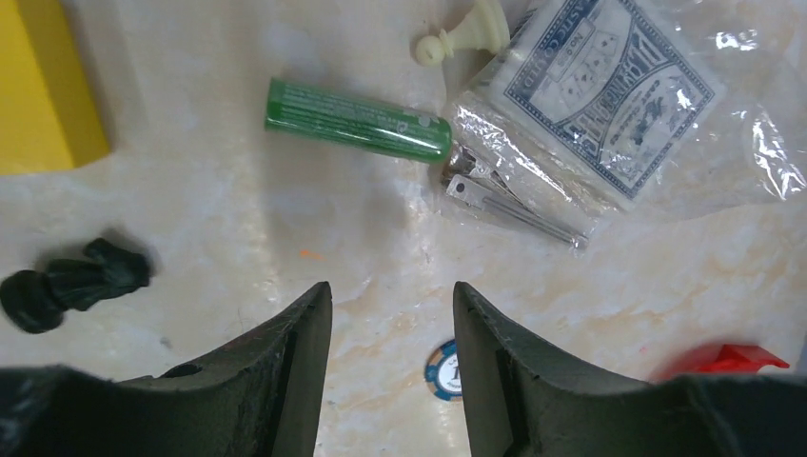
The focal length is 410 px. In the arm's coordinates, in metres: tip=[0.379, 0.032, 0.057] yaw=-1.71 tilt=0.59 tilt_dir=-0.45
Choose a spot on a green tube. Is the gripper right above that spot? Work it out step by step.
Green tube: pixel (402, 132)
Where the gripper would land: (376, 250)
Error right in the image ≈ 0.007 m
Error up in the image ≈ 0.052 m
Image right, in the arm's axes = (cos(yaw), sin(yaw)) = (cos(-1.71), sin(-1.71)) = (-0.139, -0.990)
Image up, in the arm's axes = (-sin(yaw), cos(yaw)) = (0.990, -0.139)
Move = error right × image right + error up × image up = 0.007 × (-0.139, -0.990) + 0.052 × (0.990, -0.139) = (0.051, -0.014) m
Goal = tip + move = (0.379, 0.032) + (0.051, -0.014) = (0.430, 0.018) m
Length of the move = √(0.051² + (-0.014)²) = 0.053 m
Lined up (within 0.02 m)? 0.053 ≥ 0.02, so no
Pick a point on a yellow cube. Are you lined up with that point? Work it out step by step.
Yellow cube: pixel (51, 130)
Where the gripper would land: (376, 250)
Error right in the image ≈ -0.102 m
Error up in the image ≈ 0.055 m
Image right, in the arm's axes = (cos(yaw), sin(yaw)) = (cos(-1.71), sin(-1.71)) = (-0.139, -0.990)
Image up, in the arm's axes = (-sin(yaw), cos(yaw)) = (0.990, -0.139)
Move = error right × image right + error up × image up = -0.102 × (-0.139, -0.990) + 0.055 × (0.990, -0.139) = (0.069, 0.093) m
Goal = tip + move = (0.379, 0.032) + (0.069, 0.093) = (0.448, 0.125) m
Length of the move = √(0.069² + 0.093²) = 0.116 m
Lined up (within 0.02 m)? 0.116 ≥ 0.02, so no
